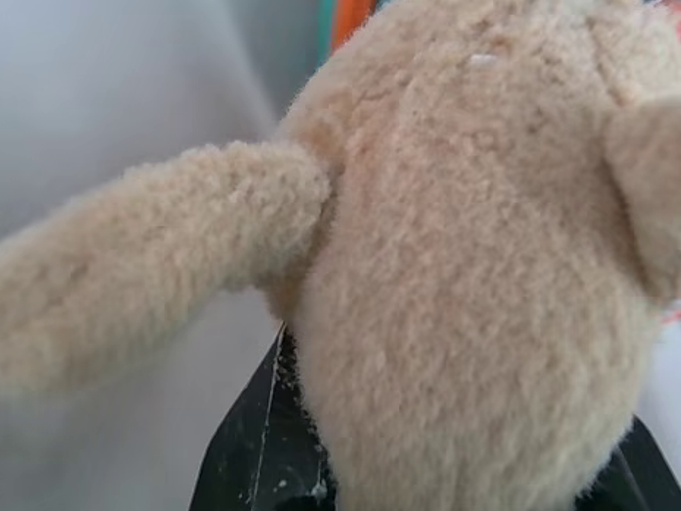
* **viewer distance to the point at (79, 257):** 2.1 inches
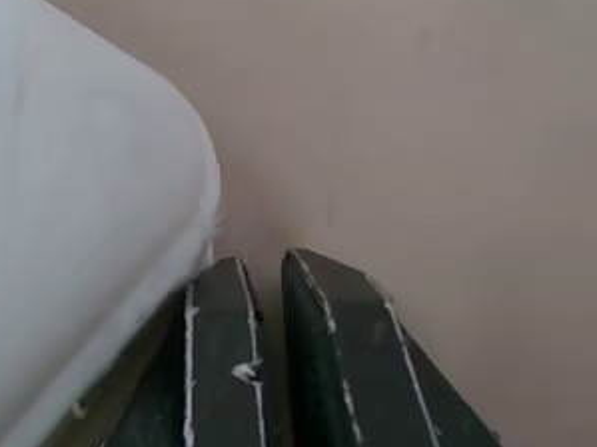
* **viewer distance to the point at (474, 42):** 5.0 inches
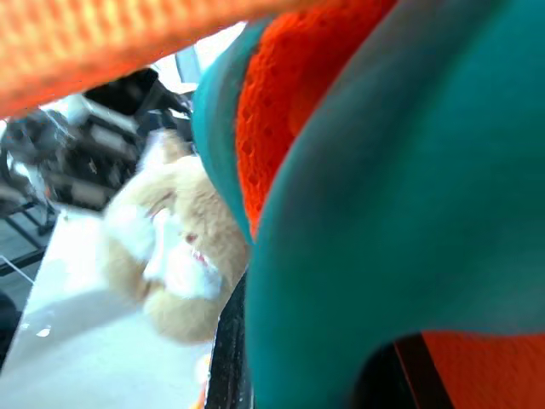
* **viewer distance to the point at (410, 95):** 2.0 inches
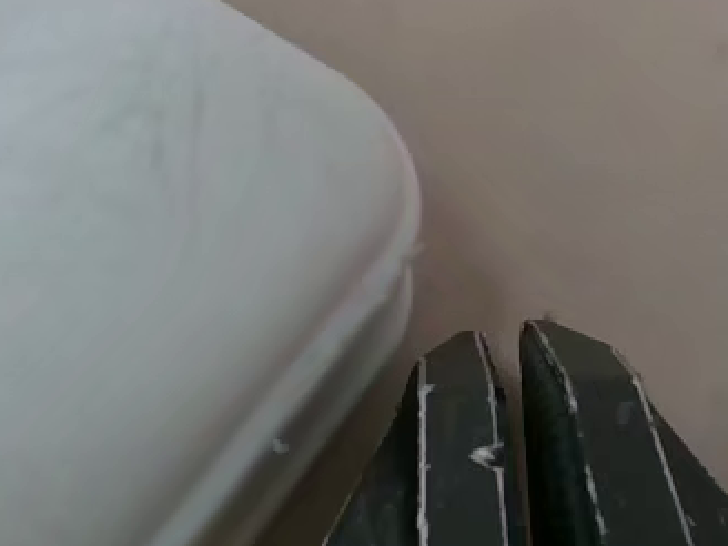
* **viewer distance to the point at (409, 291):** 3.6 inches
